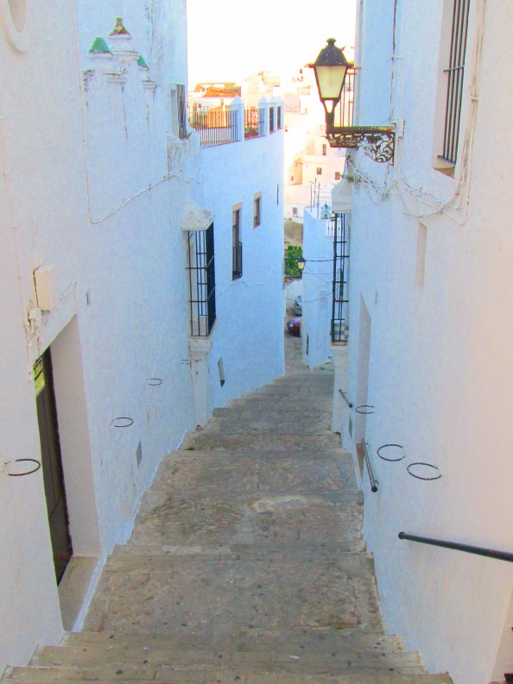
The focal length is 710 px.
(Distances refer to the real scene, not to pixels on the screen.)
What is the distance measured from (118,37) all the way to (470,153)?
16.0ft

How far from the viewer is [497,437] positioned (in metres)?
3.33

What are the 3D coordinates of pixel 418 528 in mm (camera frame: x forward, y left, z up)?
(4879, -1115, -1285)

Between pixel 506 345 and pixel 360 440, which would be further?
pixel 360 440

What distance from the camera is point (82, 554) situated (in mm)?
6071

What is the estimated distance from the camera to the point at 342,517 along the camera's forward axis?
7.73m

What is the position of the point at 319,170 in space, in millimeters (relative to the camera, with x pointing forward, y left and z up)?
(46460, -4095, 11067)

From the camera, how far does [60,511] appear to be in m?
5.79

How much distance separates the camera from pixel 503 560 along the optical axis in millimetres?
2986

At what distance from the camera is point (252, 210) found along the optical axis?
17.0m

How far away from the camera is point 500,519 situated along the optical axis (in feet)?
10.6

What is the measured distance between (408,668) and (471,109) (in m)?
3.41

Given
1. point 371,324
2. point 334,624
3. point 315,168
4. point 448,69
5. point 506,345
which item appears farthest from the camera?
point 315,168

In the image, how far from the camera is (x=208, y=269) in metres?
12.1

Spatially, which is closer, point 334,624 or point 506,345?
point 506,345

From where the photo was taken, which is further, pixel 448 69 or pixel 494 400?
pixel 448 69

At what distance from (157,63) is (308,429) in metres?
6.18

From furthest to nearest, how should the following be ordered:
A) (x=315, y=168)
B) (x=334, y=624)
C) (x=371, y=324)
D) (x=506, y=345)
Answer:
(x=315, y=168) > (x=371, y=324) > (x=334, y=624) > (x=506, y=345)

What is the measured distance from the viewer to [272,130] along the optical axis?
62.1 feet

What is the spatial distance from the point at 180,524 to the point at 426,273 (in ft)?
13.0

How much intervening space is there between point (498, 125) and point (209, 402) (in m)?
9.77

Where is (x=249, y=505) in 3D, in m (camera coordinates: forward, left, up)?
(7.89, 0.08, -1.82)

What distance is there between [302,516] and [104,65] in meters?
4.95
